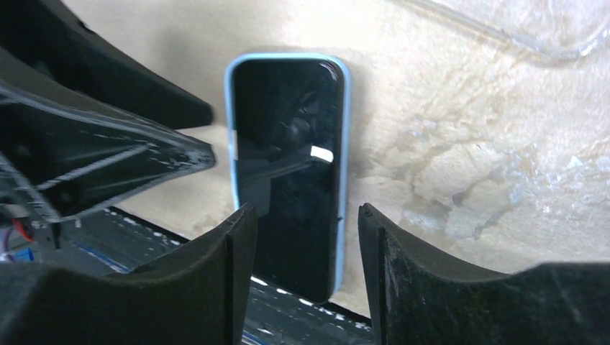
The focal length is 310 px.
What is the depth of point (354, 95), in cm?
16.8
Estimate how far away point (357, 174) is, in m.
0.182
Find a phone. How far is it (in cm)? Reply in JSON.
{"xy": [286, 88], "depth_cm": 16.7}
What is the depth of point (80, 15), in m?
0.235
